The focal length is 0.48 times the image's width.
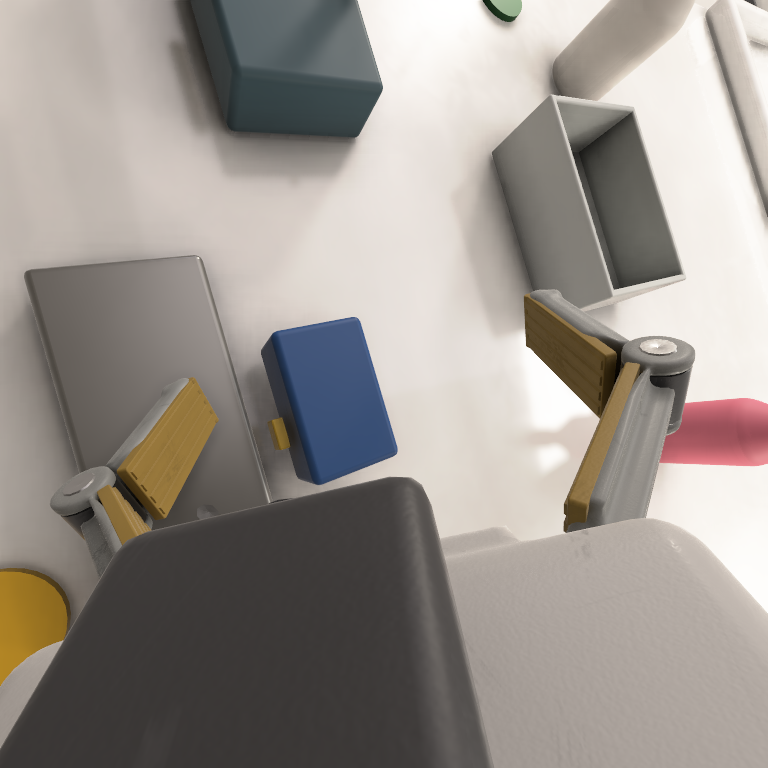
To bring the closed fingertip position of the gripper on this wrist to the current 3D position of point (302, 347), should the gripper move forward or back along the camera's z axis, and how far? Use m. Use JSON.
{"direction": "forward", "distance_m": 0.022}

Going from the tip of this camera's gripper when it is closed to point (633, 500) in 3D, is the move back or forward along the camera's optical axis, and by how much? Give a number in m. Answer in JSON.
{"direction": "back", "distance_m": 0.094}

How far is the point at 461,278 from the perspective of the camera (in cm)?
33.2

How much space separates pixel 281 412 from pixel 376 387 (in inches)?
2.12

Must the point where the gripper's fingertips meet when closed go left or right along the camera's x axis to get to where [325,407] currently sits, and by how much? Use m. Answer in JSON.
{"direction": "left", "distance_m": 0.020}

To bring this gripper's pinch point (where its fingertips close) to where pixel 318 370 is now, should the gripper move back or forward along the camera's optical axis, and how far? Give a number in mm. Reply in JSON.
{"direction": "forward", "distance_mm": 24}

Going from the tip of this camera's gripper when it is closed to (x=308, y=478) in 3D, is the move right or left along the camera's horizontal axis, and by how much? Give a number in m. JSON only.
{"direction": "left", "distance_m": 0.029}

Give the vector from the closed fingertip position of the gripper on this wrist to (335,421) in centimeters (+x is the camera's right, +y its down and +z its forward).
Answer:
(-1.5, 3.0, 2.4)

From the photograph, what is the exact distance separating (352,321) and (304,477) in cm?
8.7

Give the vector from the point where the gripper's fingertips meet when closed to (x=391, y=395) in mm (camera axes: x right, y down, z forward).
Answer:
(15, 19, 114)

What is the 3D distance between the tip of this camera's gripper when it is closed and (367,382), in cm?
3.7

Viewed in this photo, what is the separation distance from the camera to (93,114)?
226 mm

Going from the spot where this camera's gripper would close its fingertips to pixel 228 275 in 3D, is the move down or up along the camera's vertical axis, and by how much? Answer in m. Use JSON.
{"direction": "up", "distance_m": 0.058}

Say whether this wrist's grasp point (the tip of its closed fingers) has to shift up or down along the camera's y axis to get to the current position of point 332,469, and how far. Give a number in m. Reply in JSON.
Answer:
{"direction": "down", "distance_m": 0.053}

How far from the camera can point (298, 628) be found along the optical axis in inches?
1.05

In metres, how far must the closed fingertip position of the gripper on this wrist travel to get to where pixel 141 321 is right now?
0.121

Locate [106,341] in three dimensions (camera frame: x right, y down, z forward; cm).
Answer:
(-13.8, -2.1, 19.2)

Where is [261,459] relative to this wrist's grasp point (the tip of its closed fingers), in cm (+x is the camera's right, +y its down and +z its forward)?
(-6.6, 5.8, 6.8)

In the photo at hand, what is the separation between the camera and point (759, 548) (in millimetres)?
482

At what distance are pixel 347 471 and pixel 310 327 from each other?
76 mm
